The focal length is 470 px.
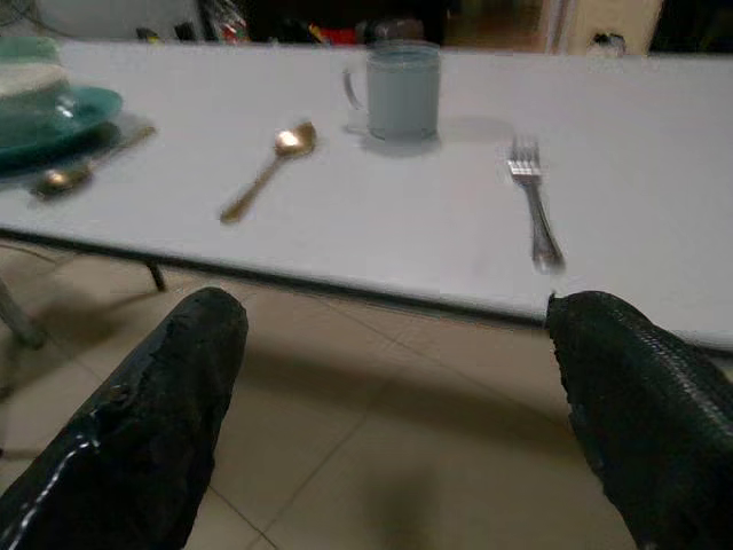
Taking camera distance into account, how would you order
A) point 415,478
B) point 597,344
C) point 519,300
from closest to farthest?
point 597,344, point 519,300, point 415,478

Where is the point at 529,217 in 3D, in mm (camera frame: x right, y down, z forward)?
(120, -39, 342)

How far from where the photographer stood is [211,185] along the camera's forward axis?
15.42 inches

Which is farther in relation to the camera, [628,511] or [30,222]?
[30,222]

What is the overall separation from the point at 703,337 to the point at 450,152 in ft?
0.84

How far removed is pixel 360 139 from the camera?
1.518ft

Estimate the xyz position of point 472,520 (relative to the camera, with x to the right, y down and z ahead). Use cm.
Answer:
(18.9, 45.0, 83.0)

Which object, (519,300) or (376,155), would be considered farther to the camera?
(376,155)

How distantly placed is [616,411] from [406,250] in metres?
0.24

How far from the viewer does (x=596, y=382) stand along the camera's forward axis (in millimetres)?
81

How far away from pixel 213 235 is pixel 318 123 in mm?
218

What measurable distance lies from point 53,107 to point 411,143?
14.69 inches

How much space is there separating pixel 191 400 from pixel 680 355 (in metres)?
0.08

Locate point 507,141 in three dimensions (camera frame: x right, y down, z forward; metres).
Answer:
(0.138, -0.125, 0.453)

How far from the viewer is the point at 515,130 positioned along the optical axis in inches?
18.77

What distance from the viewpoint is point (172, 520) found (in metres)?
0.07

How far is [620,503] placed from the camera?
7.7 cm

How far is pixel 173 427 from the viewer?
6.9 cm

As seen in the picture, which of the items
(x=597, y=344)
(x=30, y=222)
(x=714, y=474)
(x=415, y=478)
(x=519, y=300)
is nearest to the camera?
(x=714, y=474)

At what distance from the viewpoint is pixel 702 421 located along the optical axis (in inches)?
2.39

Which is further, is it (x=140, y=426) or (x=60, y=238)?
(x=60, y=238)

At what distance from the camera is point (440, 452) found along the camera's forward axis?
36.45 inches

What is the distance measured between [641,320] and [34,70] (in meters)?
0.60
